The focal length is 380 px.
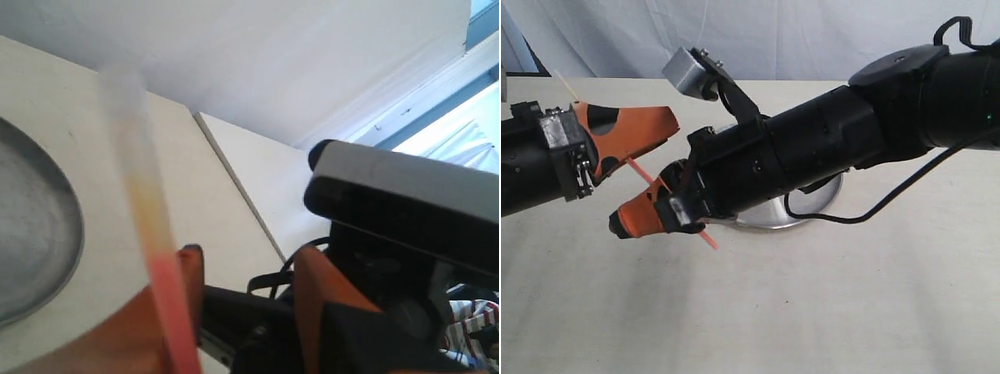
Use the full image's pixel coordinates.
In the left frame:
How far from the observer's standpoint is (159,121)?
2.711ft

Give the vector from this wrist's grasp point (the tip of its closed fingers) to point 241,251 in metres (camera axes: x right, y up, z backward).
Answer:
(-0.015, -0.128, -0.626)

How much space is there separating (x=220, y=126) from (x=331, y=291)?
104.3 cm

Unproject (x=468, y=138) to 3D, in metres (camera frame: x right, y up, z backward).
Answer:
(2.067, 0.296, -3.640)

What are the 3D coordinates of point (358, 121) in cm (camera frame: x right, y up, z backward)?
(54.5, 23.9, -189.2)

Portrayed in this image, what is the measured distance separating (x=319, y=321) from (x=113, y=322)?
0.045 meters

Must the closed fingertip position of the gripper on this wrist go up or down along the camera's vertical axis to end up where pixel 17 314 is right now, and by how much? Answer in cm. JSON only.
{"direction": "down", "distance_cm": 8.9}

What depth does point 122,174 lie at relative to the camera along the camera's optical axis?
1.969 ft

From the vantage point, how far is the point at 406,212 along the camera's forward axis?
15.0 cm

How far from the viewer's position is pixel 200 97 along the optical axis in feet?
3.599

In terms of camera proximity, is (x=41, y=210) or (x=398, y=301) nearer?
(x=398, y=301)

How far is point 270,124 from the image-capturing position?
141.8 centimetres

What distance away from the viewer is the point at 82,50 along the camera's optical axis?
31.70 inches

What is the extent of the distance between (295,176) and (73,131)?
991 millimetres

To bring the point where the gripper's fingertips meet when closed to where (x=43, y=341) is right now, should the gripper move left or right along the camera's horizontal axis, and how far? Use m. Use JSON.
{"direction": "left", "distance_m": 0.182}

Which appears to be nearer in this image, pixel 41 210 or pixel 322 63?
pixel 41 210

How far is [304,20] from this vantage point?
1.056 metres

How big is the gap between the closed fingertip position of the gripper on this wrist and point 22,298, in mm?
305

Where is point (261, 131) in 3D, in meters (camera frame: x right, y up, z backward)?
(0.050, 0.144, -1.432)

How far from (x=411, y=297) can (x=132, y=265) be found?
402mm

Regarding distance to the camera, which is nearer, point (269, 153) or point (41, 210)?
point (41, 210)

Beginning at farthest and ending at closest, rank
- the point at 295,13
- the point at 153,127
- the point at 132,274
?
the point at 295,13 → the point at 153,127 → the point at 132,274

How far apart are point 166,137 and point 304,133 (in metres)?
0.950

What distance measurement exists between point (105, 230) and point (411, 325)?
0.420 m

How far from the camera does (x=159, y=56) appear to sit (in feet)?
2.984

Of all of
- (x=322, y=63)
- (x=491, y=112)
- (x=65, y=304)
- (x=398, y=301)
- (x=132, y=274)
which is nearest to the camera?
(x=398, y=301)

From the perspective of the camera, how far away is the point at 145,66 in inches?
36.13
